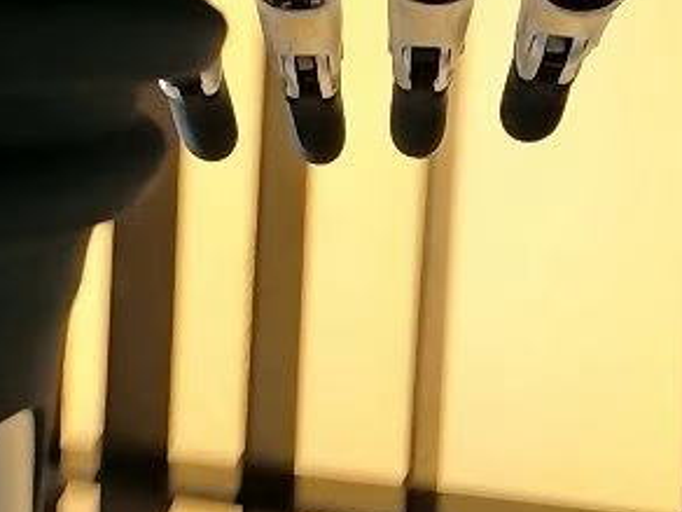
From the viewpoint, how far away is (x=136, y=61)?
0.062 m

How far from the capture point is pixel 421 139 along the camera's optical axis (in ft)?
0.528

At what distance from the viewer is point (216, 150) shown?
0.496ft

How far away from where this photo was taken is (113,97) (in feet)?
0.204

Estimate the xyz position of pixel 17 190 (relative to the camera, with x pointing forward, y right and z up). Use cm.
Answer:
(5.8, -2.5, 0.5)

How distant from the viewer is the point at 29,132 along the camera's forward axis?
2.28 inches

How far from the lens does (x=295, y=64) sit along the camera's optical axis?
0.486ft

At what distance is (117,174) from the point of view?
0.065m

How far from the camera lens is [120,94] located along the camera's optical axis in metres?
0.063

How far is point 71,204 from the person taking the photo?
0.202 ft
